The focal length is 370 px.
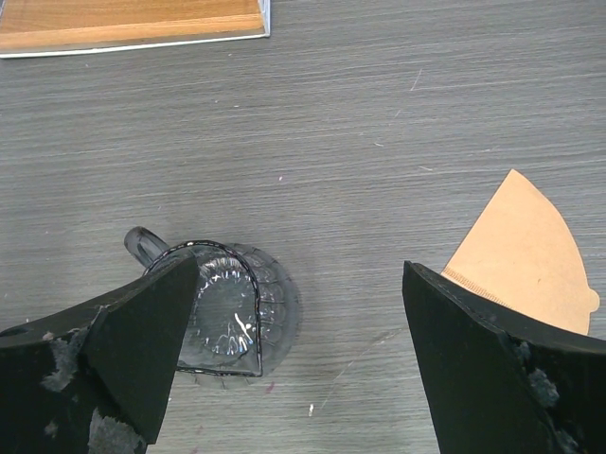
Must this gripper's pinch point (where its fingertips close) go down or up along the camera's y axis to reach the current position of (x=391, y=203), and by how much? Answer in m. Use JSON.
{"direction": "up", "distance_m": 0.038}

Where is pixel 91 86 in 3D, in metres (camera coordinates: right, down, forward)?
(-0.222, -0.146, 0.381)

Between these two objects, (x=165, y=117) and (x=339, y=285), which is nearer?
(x=339, y=285)

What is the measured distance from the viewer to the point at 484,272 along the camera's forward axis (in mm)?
301

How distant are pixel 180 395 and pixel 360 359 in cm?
14.3

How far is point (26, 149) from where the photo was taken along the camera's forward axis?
363 mm

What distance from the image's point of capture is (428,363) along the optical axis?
119 mm

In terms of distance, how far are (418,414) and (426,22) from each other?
37.1cm

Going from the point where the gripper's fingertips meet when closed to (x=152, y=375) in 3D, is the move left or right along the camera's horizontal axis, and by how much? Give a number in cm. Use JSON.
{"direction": "left", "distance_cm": 4.2}

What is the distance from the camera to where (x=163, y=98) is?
37.1 centimetres

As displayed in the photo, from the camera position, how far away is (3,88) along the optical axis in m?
0.387

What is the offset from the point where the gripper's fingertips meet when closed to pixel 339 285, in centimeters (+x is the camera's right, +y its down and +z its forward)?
(3.1, 3.0, 15.6)

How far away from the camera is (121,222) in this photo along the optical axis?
33.4 cm

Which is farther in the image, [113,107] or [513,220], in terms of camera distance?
[113,107]

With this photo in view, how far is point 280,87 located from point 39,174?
0.249 meters

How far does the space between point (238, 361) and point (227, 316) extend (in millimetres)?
84

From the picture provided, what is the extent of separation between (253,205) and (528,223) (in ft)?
0.778

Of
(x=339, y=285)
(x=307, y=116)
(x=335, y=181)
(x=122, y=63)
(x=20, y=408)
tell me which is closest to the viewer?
(x=20, y=408)

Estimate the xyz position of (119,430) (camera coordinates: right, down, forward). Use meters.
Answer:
(-0.046, 0.050, 0.091)

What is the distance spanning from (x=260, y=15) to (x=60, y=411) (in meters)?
0.399

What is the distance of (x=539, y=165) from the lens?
0.326 metres

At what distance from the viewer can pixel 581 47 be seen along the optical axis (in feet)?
1.183

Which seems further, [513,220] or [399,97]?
[399,97]

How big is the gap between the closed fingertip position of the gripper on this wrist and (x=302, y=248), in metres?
0.167

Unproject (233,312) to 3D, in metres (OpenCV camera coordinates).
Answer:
(-0.057, 0.069, 0.299)

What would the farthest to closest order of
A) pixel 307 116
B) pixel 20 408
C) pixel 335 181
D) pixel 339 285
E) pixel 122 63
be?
1. pixel 122 63
2. pixel 307 116
3. pixel 335 181
4. pixel 339 285
5. pixel 20 408

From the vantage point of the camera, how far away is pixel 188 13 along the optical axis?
38.6cm
